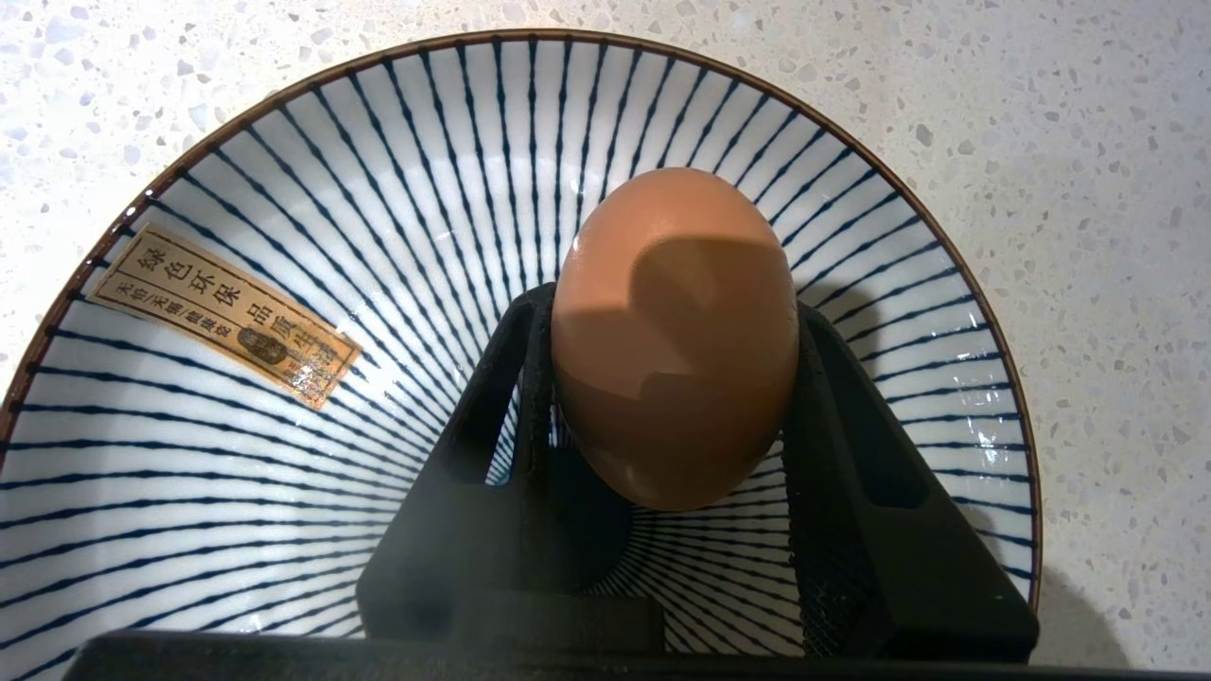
Input: Out of the egg and the plate, which is closer in?
Output: The egg.
Input: width check, the egg vs 76 mm: is it wider
Answer yes or no.
Output: No.
